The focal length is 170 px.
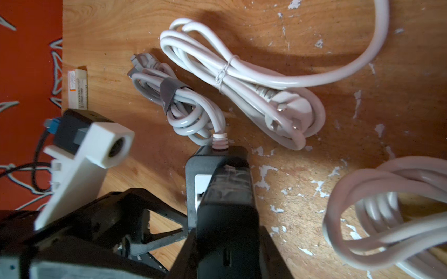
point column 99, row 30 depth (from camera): 13.6 in
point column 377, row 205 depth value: 4.9 in
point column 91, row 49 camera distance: 14.5 in
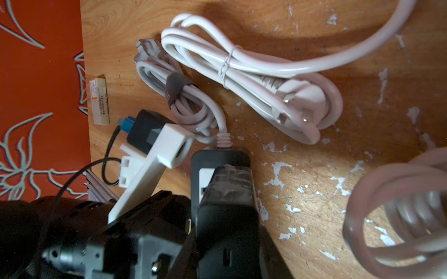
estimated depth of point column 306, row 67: 4.3 in
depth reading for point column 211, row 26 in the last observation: 5.9 in
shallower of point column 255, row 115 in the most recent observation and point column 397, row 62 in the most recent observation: Point column 397, row 62 in the most recent observation
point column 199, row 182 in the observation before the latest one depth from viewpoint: 5.3 in
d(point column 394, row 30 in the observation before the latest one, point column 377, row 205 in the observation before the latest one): 4.7 in
